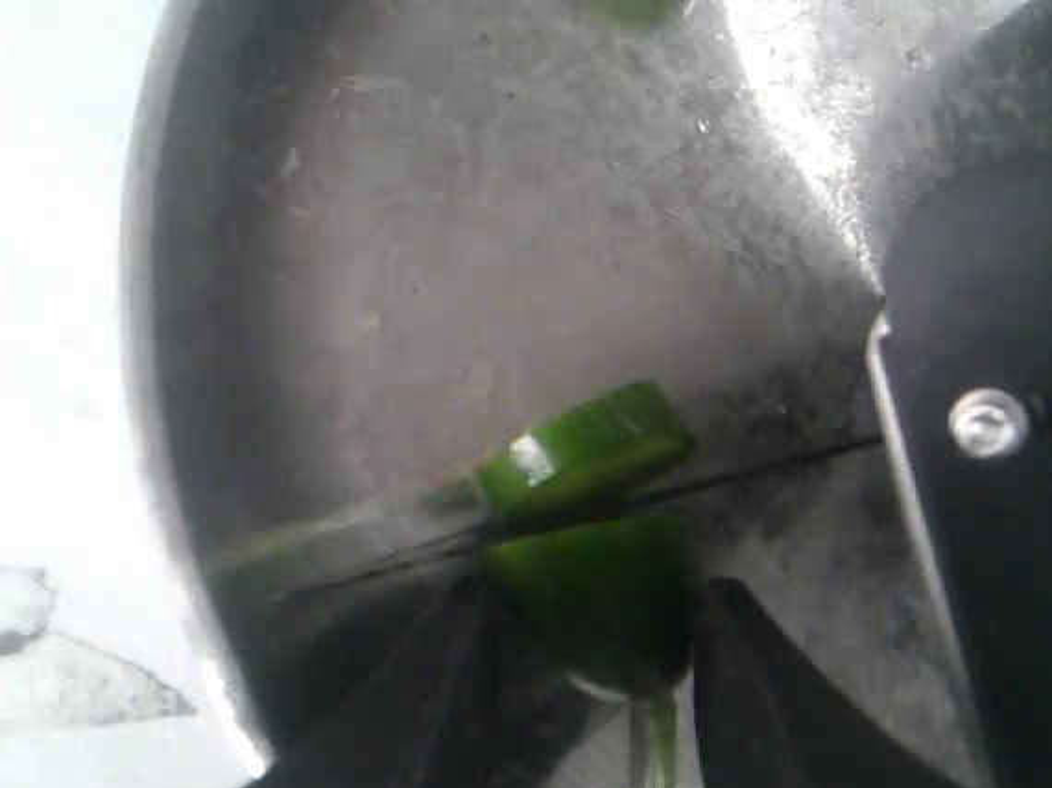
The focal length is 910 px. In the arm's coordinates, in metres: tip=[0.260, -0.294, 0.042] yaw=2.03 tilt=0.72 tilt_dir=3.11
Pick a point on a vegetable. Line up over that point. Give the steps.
Vegetable: at (621, 591)
Going straight down, the gripper lands at: (600, 644)
Gap right in the picture ≈ -0.001 m
Gap up in the picture ≈ 0.006 m
Picture right, in the arm's axes = (cos(yaw), sin(yaw)) = (cos(2.03), sin(2.03)) = (-0.443, 0.896)
Picture up, in the arm's axes = (-sin(yaw), cos(yaw)) = (-0.896, -0.443)
Move = gap right * picture right + gap up * picture up = -0.001 * (-0.443, 0.896) + 0.006 * (-0.896, -0.443) = (-0.005, -0.004) m
Goal = tip + move = (0.260, -0.294) + (-0.005, -0.004) = (0.255, -0.298) m
Distance to move = sqrt((-0.005)^2 + (-0.004)^2) = 0.006 m
Already lined up (within 0.02 m)? 0.006 < 0.02, so yes
